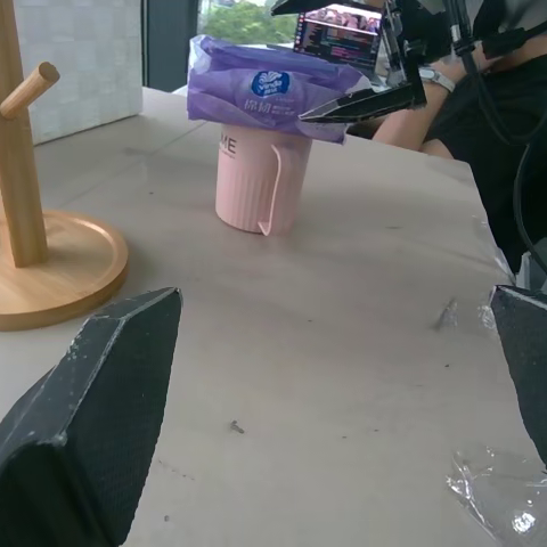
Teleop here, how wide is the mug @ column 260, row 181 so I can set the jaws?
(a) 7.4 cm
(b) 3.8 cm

a

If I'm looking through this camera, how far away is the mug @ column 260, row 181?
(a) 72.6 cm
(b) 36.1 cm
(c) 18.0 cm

b

